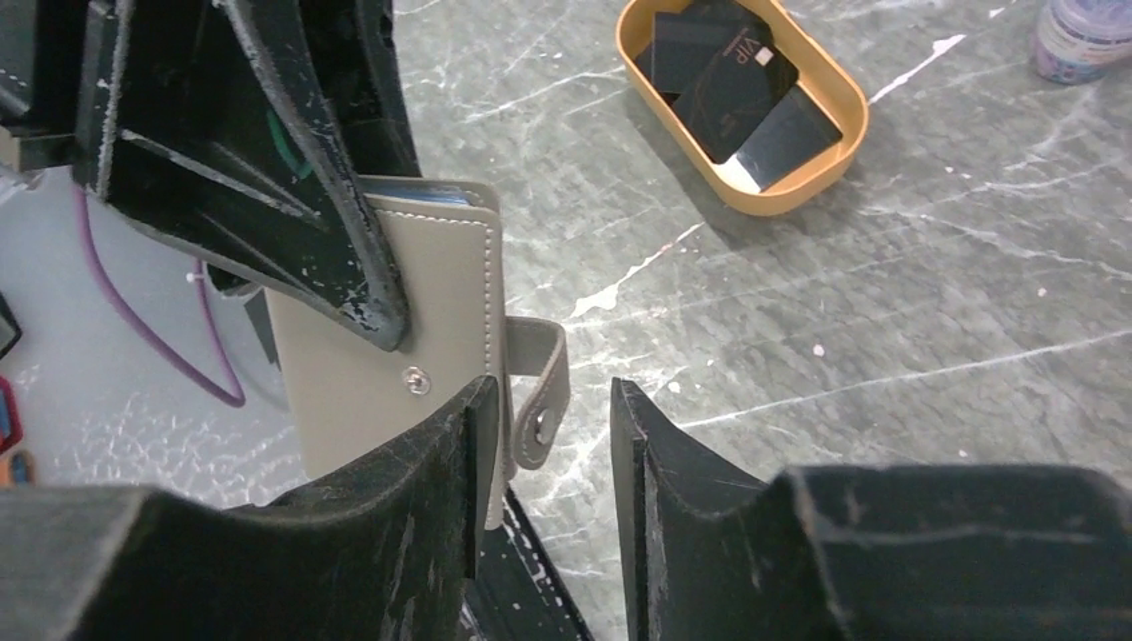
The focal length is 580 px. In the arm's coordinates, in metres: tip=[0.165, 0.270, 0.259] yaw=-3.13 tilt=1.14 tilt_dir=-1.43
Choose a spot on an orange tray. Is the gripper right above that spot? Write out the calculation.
Orange tray: pixel (826, 83)
Spot straight below the gripper: (669, 438)
Gap right in the picture ~ 0.118 m
Gap up in the picture ~ 0.229 m
Picture right, in the arm's axes = (cos(yaw), sin(yaw)) = (cos(-3.13), sin(-3.13)) = (-1.000, -0.012)
Picture up, in the arm's axes = (-sin(yaw), cos(yaw)) = (0.012, -1.000)
Move = gap right * picture right + gap up * picture up = 0.118 * (-1.000, -0.012) + 0.229 * (0.012, -1.000) = (-0.115, -0.230) m
New position = tip + move = (0.165, 0.270) + (-0.115, -0.230) = (0.050, 0.040) m
Length of the move = sqrt((-0.115)**2 + (-0.230)**2) = 0.257 m
Lined up (within 0.02 m)? 0.257 >= 0.02, so no
